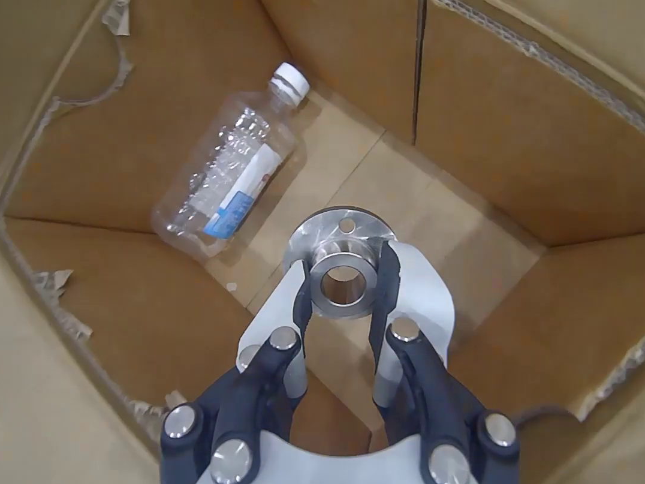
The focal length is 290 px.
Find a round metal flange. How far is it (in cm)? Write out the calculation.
Position in the image: (340, 242)
Edge pixels: (317, 312), (353, 207)
Span in the image = sqrt((353 - 317)^2 + (312 - 207)^2) = 111 px
Physical span ≈ 5.1 cm
Depth = focal length * physical span / span in the image = 290 * 5.1 / 111 = 13.3 cm
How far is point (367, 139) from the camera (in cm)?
26.2
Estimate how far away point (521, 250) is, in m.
0.23
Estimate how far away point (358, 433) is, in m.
0.25
